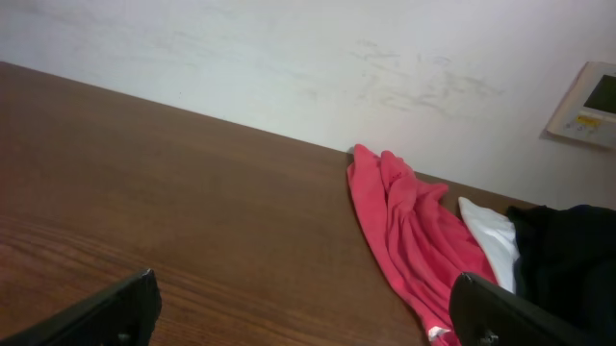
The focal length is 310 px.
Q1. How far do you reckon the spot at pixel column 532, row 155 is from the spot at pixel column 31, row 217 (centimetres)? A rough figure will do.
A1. ~78 centimetres.

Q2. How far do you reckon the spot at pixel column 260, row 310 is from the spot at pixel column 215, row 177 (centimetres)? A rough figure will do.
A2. ~23 centimetres.

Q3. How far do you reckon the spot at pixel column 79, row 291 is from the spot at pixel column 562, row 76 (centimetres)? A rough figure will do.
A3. ~74 centimetres.

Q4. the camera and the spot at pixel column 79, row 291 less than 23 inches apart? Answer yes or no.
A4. Yes.

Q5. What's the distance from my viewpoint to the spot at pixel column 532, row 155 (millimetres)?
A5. ~594 millimetres.

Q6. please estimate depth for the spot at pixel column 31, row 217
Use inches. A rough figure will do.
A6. ~13 inches.

